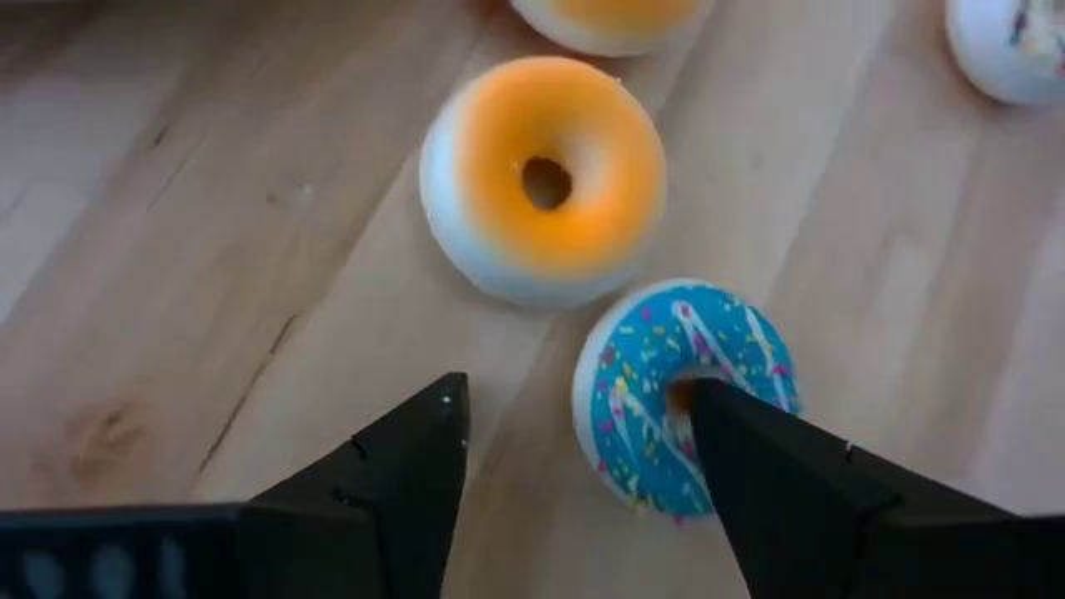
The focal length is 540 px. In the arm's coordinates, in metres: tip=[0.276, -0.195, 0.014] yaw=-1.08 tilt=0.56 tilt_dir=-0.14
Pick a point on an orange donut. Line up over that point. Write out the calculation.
Orange donut: pixel (544, 108)
Where the gripper would land: (587, 398)
Offset right in the image ~ -0.014 m
Offset up in the image ~ 0.053 m
Image right, in the arm's axes = (cos(yaw), sin(yaw)) = (cos(-1.08), sin(-1.08)) = (0.471, -0.882)
Image up, in the arm's axes = (-sin(yaw), cos(yaw)) = (0.882, 0.471)
Move = offset right * image right + offset up * image up = -0.014 * (0.471, -0.882) + 0.053 * (0.882, 0.471) = (0.040, 0.037) m
New position = tip + move = (0.276, -0.195) + (0.040, 0.037) = (0.316, -0.158) m
Length of the move = sqrt(0.040**2 + 0.037**2) = 0.054 m
Already lined up (within 0.02 m)? 0.054 >= 0.02, so no
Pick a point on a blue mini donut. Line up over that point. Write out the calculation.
Blue mini donut: pixel (683, 331)
Where the gripper would land: (587, 398)
Offset right in the image ~ 0.015 m
Offset up in the image ~ 0.013 m
Image right, in the arm's axes = (cos(yaw), sin(yaw)) = (cos(-1.08), sin(-1.08)) = (0.471, -0.882)
Image up, in the arm's axes = (-sin(yaw), cos(yaw)) = (0.882, 0.471)
Move = offset right * image right + offset up * image up = 0.015 * (0.471, -0.882) + 0.013 * (0.882, 0.471) = (0.019, -0.007) m
New position = tip + move = (0.276, -0.195) + (0.019, -0.007) = (0.295, -0.202) m
Length of the move = sqrt(0.019**2 + (-0.007)**2) = 0.02025 m
Already lined up (within 0.02 m)? 0.02025 >= 0.02, so no
